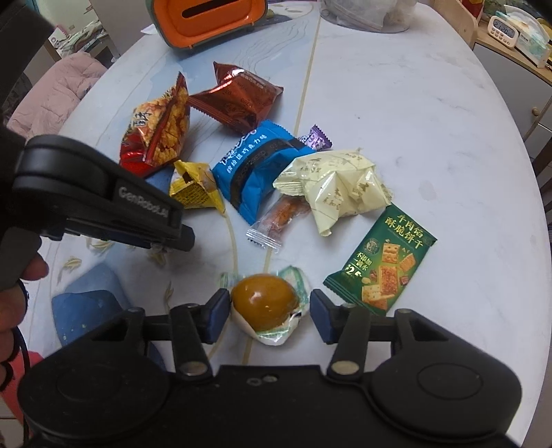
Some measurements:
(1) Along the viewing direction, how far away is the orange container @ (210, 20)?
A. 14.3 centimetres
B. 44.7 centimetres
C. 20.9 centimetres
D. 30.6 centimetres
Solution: D
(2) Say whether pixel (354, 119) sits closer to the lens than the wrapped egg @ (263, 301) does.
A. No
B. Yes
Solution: A
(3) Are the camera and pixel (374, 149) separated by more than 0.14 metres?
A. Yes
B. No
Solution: A
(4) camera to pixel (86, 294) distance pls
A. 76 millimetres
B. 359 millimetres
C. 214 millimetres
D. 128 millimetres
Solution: C
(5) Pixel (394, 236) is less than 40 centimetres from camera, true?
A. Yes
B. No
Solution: A
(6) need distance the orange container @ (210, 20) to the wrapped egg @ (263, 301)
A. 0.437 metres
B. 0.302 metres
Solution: A
